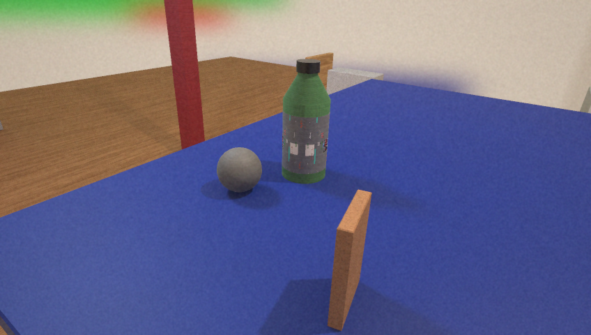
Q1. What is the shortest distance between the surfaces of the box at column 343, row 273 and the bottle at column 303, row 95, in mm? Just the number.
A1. 179

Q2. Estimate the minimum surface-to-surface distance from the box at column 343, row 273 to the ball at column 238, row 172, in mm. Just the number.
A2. 168

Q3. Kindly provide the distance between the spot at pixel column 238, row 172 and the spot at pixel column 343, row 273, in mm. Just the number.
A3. 213

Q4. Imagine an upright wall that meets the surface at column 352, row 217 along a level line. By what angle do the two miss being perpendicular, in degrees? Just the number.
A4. 0

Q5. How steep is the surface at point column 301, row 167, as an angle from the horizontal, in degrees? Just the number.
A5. 90

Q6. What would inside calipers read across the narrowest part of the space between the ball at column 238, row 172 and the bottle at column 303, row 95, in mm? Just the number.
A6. 38

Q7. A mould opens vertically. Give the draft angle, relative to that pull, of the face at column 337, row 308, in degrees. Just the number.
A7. 0

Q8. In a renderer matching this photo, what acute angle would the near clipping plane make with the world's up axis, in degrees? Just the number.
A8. 26

